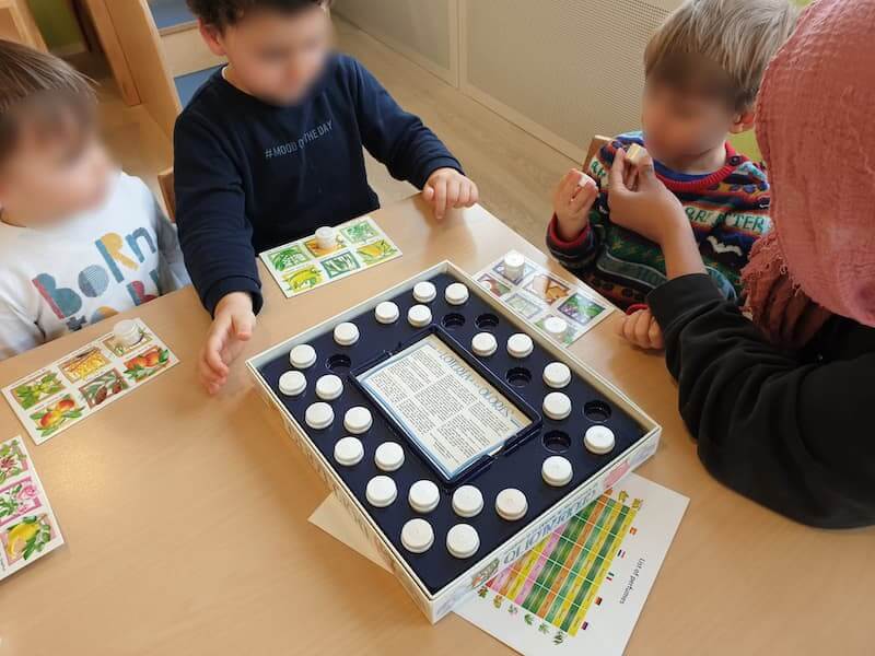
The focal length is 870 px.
From where the picture was taken, the picture card with vegetables @ x=331, y=259 is about 91.9 centimetres away.
From where the picture was taken, the board game box @ x=451, y=430 is about 71.4 centimetres away.
From where the picture was taken, the blue plastic game tray @ x=485, y=472 is about 68.7 centimetres away.
From where the picture was taken, the navy blue sweatshirt @ x=286, y=168 is about 105.6 centimetres away.
From where the picture was taken, point x=509, y=376 is about 75.6 centimetres away.
From where the picture was taken, point x=721, y=371 is about 70.2 centimetres away.
